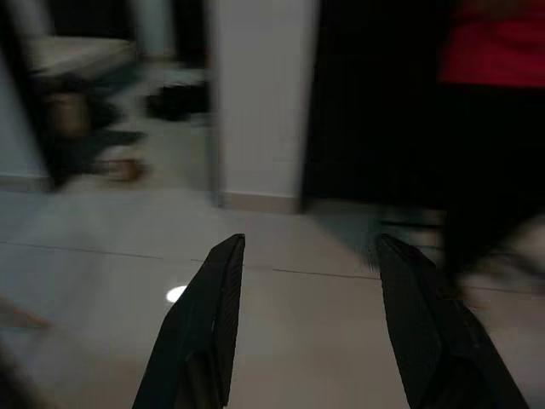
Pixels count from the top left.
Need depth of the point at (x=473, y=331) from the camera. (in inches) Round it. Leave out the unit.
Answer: 3
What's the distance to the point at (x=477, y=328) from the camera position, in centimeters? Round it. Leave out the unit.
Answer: 7
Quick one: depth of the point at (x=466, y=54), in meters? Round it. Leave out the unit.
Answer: 0.86
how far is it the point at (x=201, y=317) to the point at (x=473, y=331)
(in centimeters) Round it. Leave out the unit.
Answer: 6
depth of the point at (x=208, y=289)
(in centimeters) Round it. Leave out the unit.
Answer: 8
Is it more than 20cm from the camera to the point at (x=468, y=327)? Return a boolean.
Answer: False
